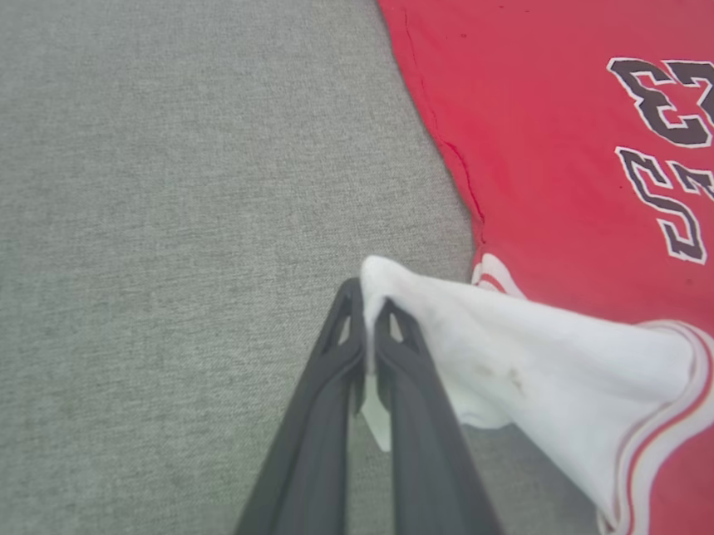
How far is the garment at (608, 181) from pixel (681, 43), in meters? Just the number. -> 0.189
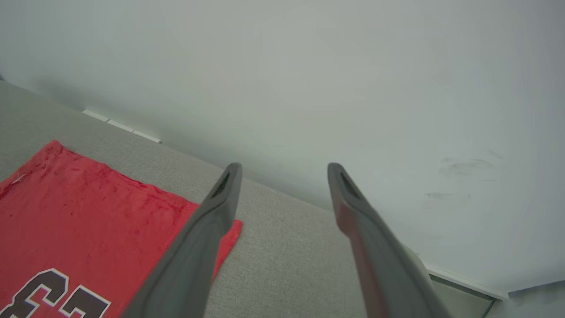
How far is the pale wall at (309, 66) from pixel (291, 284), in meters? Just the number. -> 0.346
